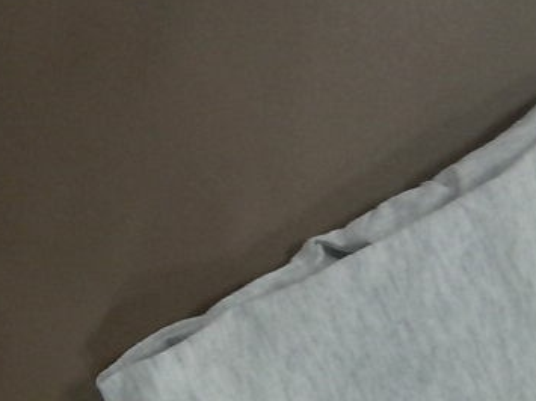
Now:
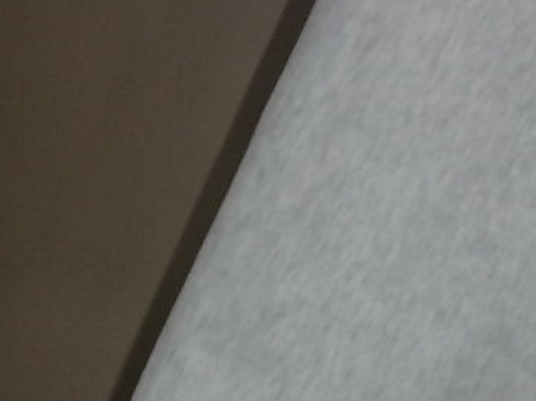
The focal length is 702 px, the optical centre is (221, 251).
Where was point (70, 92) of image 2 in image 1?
[32, 92]
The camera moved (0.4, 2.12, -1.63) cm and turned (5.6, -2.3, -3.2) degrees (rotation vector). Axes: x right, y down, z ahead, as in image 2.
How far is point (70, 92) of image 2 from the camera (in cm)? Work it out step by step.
Same point in image 1: (32, 92)
Lens distortion: small
Without the rotation = (32, 92) rotated by (-5.6, 2.3, 3.2) degrees = (72, 155)
Shift in y = 155 - 92 = 63 px
Pixels from centre = 155 - 251 = -96 px
Depth = (focal length · move down - pixels from centre · move ahead) / shift = (702 · 2.12 - (-96) · (-1.63)) / 63 = (1488.24 - 156.48) / 63 = 1331.76 / 63 = 21.1 cm
